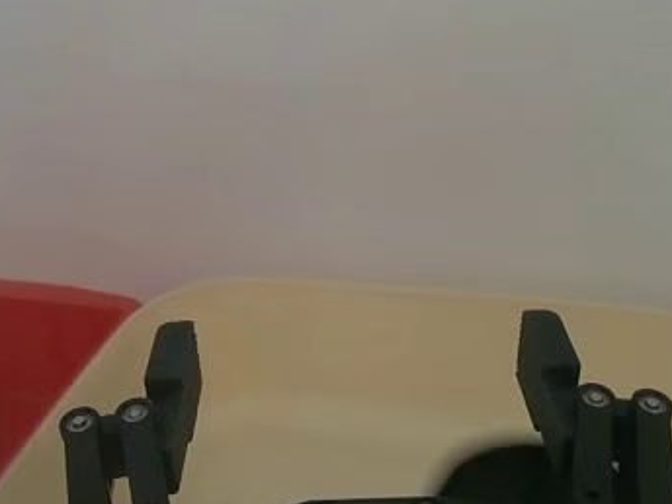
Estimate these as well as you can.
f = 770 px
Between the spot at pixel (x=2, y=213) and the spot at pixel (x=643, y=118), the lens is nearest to the spot at pixel (x=643, y=118).
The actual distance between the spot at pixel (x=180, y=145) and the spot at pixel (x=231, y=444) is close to 16.1 cm.
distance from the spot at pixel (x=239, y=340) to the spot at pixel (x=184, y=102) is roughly 13.0 cm
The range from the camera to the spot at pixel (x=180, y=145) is 42.2 cm.
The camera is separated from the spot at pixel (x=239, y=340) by 39.9 cm.
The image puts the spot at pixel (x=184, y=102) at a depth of 40.8 cm.
